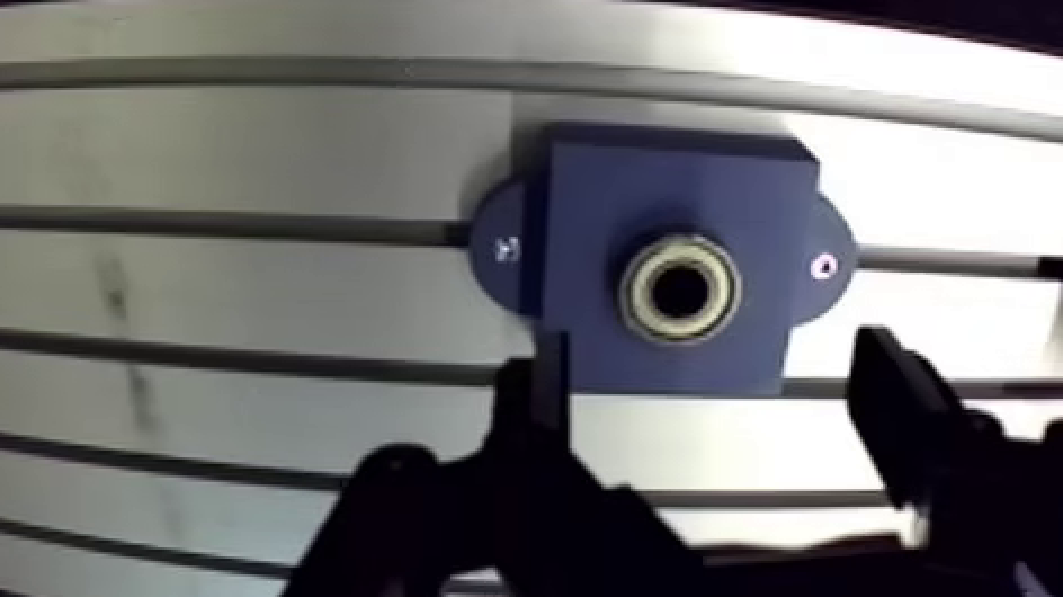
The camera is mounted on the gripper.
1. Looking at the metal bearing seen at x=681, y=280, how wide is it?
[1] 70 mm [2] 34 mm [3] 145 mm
[2]
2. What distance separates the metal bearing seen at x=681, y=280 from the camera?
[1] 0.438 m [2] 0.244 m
[2]
